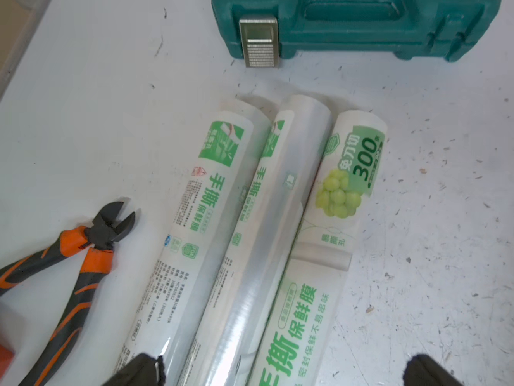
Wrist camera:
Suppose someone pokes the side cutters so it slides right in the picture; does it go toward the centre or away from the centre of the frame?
toward the centre
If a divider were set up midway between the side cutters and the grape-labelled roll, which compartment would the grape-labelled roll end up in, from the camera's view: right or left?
right
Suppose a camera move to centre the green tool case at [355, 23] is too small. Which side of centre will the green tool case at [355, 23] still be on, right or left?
right
